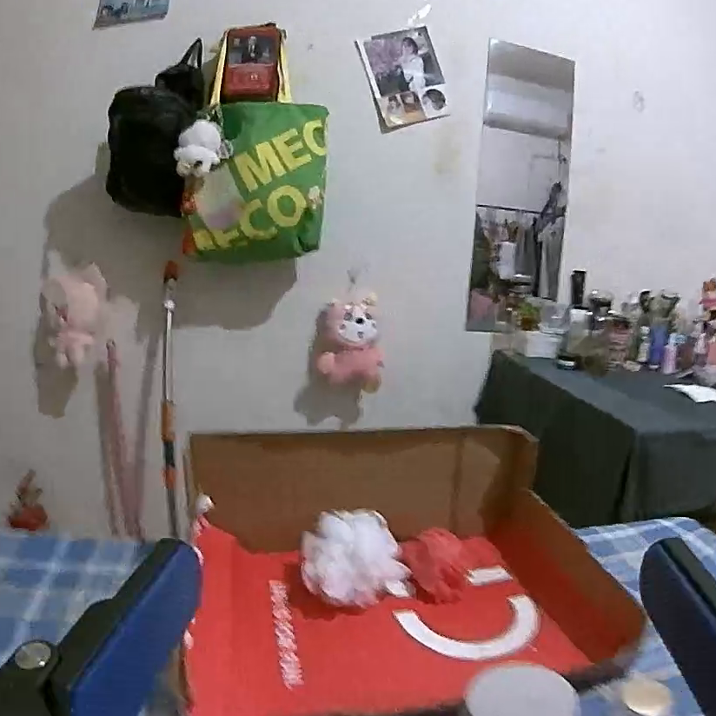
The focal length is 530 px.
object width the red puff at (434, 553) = 6 centimeters
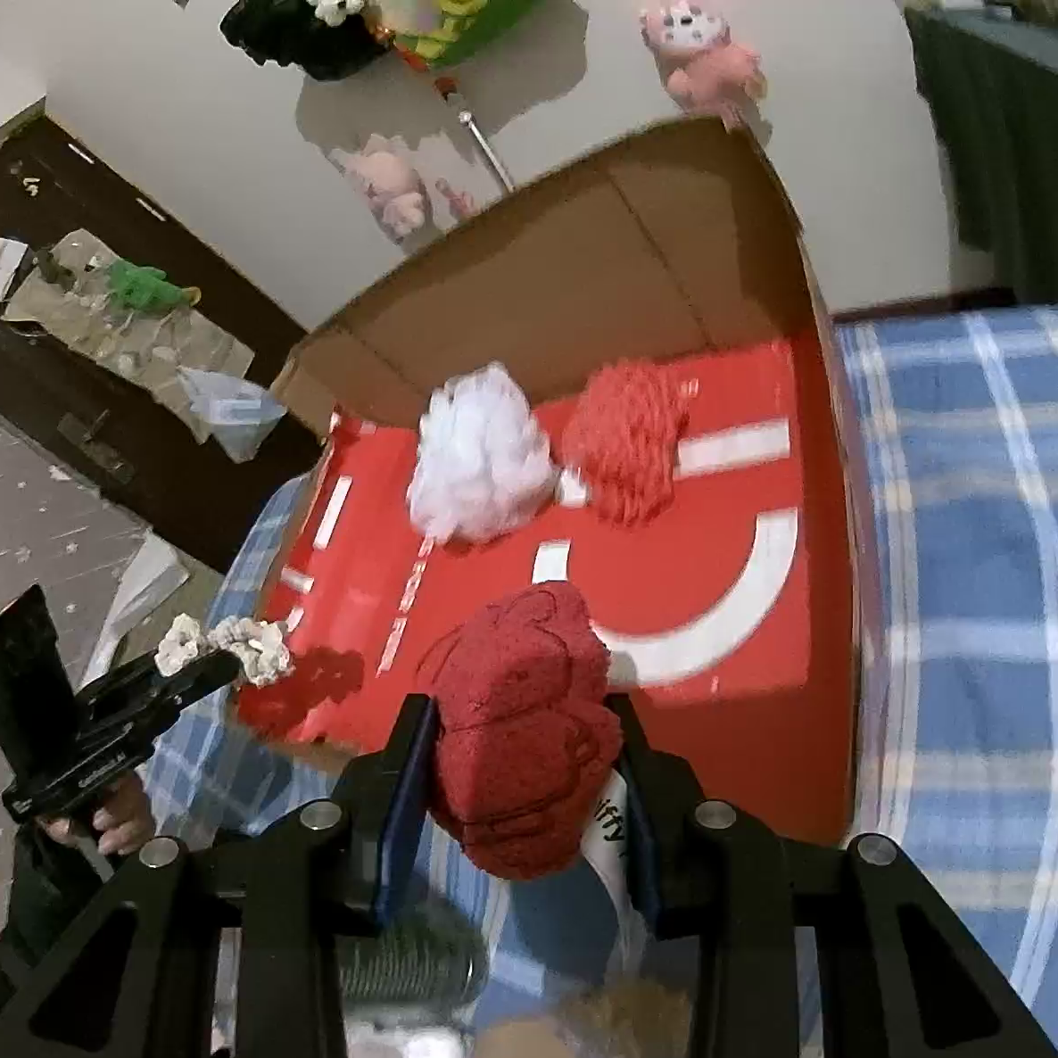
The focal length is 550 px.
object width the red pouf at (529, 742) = 3 centimeters
